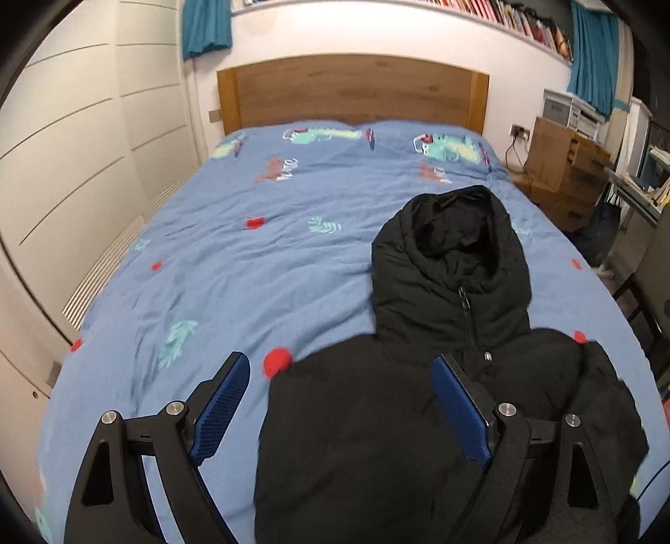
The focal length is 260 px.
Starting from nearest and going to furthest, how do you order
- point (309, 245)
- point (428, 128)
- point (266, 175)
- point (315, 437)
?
point (315, 437), point (309, 245), point (266, 175), point (428, 128)

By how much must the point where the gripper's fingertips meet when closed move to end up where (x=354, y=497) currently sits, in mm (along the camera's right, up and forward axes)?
(11, -129, 18)

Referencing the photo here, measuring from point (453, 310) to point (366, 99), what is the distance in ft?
4.263

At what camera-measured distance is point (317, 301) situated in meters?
0.394

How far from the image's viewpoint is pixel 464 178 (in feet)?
2.657

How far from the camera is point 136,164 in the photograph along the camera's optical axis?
0.817 meters

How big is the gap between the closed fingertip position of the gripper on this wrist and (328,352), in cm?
16.8

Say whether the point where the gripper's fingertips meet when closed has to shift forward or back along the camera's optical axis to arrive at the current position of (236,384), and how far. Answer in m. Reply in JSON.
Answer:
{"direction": "back", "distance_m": 0.038}

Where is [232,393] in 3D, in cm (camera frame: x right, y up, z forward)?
(-4.2, -4.3, 8.9)

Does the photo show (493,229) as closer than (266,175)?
Yes

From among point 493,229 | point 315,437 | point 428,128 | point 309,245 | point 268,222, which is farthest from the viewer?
point 428,128

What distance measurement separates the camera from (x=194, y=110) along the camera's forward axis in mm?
1156

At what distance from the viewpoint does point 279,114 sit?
118.5 cm

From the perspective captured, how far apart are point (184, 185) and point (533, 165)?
195.8 centimetres

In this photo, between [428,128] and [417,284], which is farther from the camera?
[428,128]

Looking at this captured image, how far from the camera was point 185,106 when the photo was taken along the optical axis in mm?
1085

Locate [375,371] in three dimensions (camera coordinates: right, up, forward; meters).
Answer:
(0.038, -0.094, 0.266)

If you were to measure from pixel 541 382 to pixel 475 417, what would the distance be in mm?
296

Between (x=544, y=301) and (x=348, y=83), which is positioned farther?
(x=348, y=83)

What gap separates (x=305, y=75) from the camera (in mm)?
1032

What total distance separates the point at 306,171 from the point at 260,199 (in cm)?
22.1

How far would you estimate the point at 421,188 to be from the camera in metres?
0.699

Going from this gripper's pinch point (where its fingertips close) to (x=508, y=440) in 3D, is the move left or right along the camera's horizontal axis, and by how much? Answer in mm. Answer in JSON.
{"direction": "right", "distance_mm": 50}

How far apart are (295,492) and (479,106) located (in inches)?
67.16

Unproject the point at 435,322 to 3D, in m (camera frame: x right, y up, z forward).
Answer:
(0.120, -0.048, 0.308)

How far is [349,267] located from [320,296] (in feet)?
0.275

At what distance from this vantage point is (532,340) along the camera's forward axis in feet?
0.956
